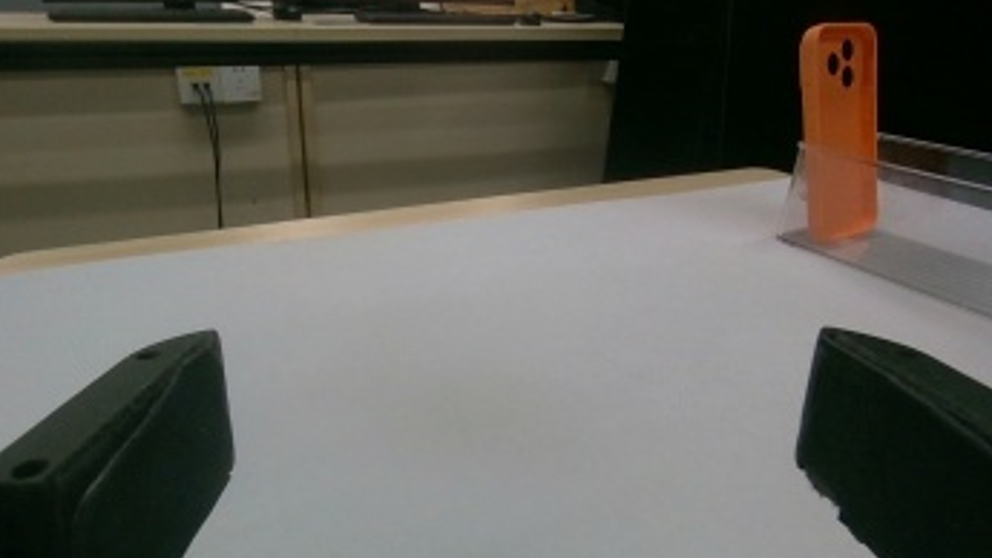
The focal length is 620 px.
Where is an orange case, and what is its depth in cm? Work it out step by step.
Position in the image: (838, 50)
Opposite edges: (838, 24), (838, 240)
Span in pixels = 240 - 24 = 216 px
Actual span: about 15.1 cm
Distance = focal length * actual span / span in pixels = 620 * 15.1 / 216 = 43.3 cm
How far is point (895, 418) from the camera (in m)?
0.075
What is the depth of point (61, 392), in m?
0.271
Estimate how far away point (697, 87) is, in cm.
137.3
